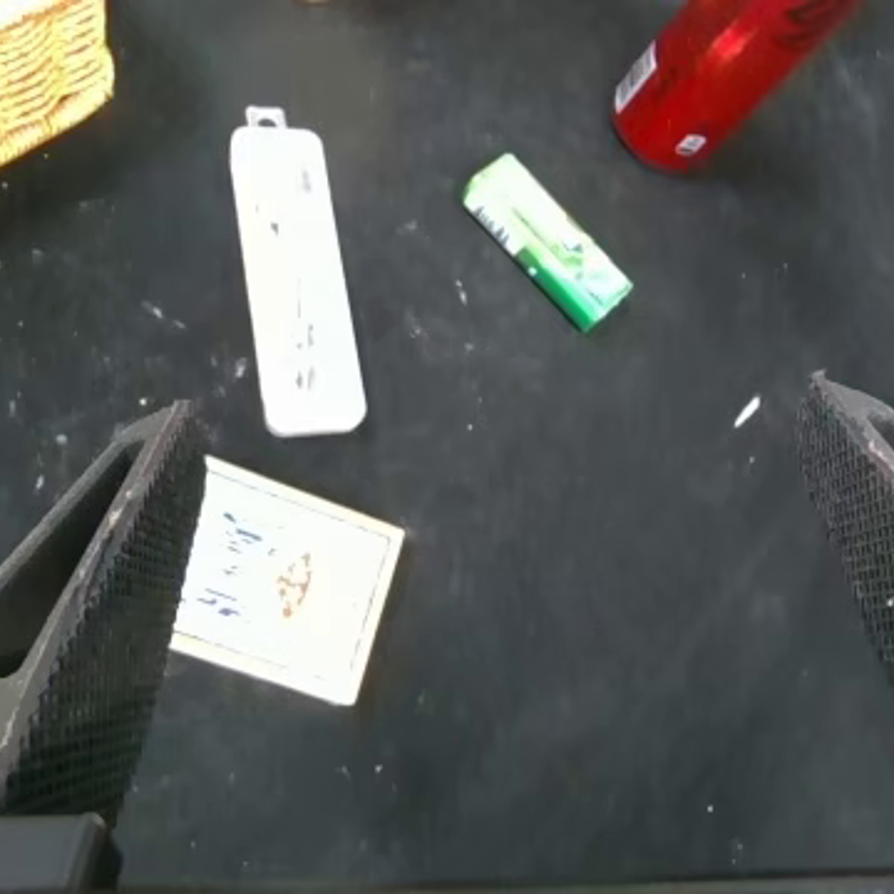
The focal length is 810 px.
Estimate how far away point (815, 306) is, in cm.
41.4
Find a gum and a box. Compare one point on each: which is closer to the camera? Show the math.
Gum: pixel (552, 242), depth ≈ 34.5 cm
Box: pixel (286, 577), depth ≈ 26.2 cm
Compare the depths: 26.2 < 34.5
Closer: box
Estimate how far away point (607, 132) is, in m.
0.400
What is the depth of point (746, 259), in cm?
40.7
